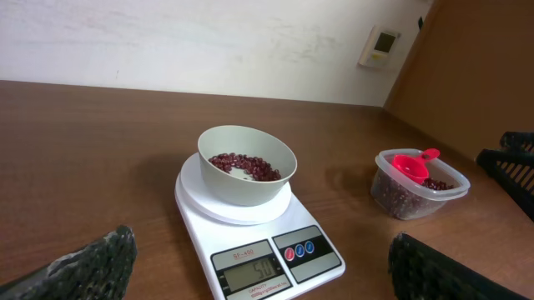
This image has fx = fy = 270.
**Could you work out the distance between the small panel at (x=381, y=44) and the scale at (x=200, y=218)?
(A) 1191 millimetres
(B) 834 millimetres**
B

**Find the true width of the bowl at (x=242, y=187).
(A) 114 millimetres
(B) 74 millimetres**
A

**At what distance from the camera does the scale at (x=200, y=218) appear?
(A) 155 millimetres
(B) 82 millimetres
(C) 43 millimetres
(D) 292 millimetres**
D

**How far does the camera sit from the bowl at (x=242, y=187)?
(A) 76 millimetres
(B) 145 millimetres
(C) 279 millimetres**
C

